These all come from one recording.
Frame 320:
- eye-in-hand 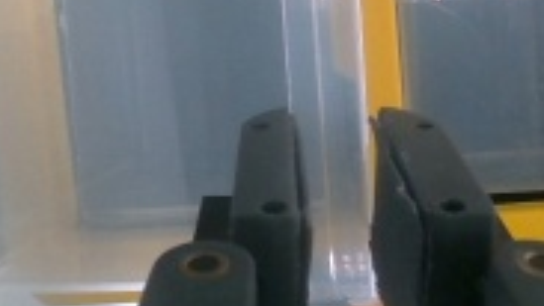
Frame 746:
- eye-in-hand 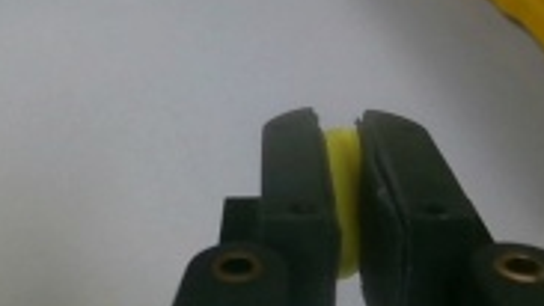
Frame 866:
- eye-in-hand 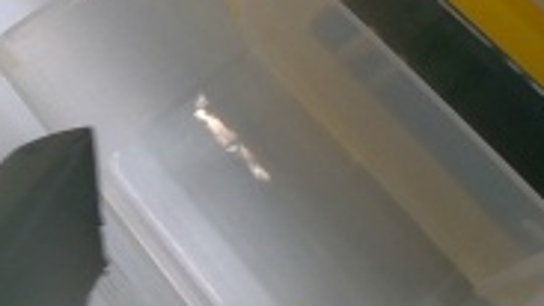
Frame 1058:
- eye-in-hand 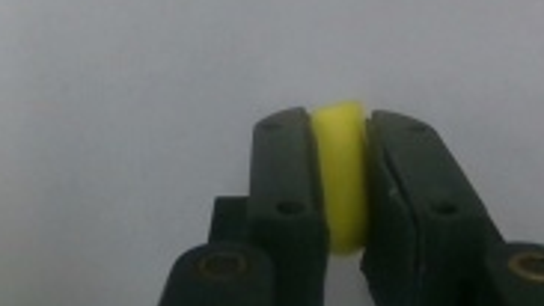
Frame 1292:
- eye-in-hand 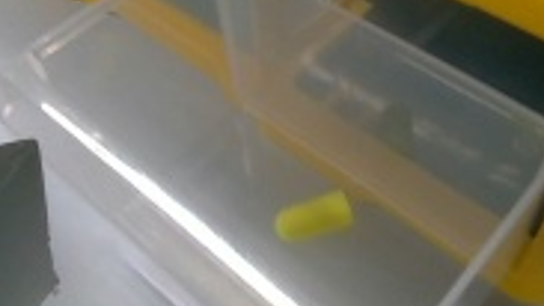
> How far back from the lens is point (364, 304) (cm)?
About 22.4 centimeters.
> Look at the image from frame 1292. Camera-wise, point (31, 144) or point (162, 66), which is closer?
Point (31, 144).
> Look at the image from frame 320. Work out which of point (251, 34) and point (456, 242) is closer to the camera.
Point (456, 242).
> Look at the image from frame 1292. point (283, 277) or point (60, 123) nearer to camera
Point (60, 123).
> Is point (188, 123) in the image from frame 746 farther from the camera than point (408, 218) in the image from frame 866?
Yes.
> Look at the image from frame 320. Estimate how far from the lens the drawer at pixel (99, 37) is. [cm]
About 16.6 centimeters.
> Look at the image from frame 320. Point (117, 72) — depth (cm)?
About 16.6 centimeters.
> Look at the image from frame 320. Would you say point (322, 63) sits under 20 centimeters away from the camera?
Yes.
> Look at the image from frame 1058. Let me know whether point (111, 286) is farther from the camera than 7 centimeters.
Yes.
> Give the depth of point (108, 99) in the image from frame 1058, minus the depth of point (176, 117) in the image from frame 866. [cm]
-10.5 centimeters.
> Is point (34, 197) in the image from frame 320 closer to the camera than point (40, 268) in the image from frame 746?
Yes.
